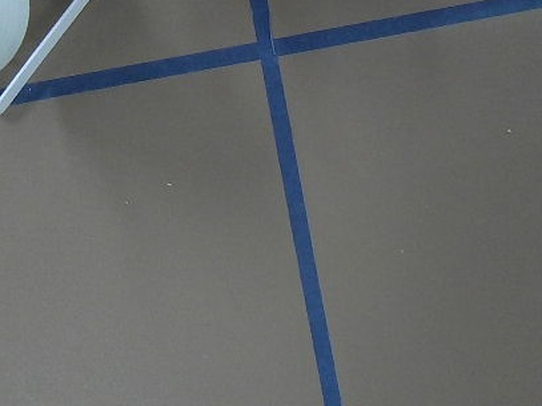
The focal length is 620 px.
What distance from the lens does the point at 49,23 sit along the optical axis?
0.332 meters

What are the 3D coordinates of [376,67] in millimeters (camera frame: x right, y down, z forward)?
(58, -75, 340)

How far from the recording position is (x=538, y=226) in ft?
1.154

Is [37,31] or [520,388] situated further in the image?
[520,388]

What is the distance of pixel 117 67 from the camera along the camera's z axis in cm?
33.6

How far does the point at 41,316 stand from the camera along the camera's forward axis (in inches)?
13.80

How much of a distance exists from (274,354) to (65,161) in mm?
159

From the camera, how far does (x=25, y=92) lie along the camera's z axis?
0.336 m

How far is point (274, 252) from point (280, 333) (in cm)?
4.7

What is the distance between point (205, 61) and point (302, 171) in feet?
0.264

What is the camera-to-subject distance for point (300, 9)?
335 millimetres

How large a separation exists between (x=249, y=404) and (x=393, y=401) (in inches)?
3.25

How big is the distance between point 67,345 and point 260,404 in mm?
114

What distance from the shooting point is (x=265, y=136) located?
343mm

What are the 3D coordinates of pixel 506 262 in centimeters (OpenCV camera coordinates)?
(13.4, 3.4, 35.4)

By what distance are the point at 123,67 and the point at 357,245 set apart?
163 millimetres

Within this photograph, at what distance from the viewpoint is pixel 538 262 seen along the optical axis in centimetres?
35.4

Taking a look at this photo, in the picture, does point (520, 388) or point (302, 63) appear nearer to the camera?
point (302, 63)

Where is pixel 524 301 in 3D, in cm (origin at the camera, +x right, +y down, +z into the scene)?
(14.5, 5.6, 35.7)

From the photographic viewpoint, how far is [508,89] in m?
0.343
